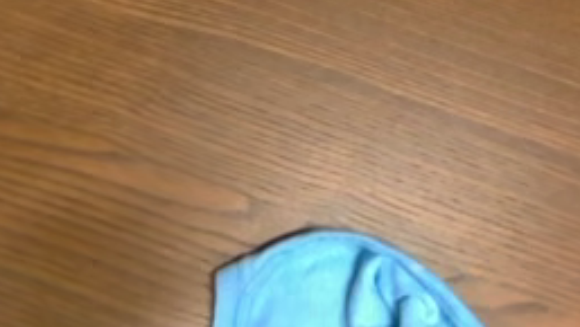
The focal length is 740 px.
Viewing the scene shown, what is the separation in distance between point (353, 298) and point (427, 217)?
0.215 ft

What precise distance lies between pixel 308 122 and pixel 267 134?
2.5cm

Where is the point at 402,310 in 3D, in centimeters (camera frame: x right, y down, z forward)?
(6.4, 8.3, 43.8)

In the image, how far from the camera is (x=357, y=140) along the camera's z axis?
445 millimetres

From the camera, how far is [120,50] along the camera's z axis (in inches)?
16.84

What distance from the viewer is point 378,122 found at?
1.469ft

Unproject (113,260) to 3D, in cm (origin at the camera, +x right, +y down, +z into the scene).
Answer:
(-10.0, 5.4, 41.7)

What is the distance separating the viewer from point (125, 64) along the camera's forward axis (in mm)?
428

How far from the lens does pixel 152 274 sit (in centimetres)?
41.9

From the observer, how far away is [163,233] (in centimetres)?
42.2

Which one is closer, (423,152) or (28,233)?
(28,233)

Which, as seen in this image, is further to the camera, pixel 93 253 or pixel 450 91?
pixel 450 91

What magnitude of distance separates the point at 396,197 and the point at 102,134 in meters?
0.177

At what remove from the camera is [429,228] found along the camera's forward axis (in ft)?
1.464

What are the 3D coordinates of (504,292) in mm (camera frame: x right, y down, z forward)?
(125, 74, 450)

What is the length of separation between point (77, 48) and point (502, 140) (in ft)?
0.862

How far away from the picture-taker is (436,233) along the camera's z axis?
44.7 cm

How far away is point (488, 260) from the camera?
450mm

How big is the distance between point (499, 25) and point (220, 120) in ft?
0.613

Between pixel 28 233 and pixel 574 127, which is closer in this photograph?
pixel 28 233
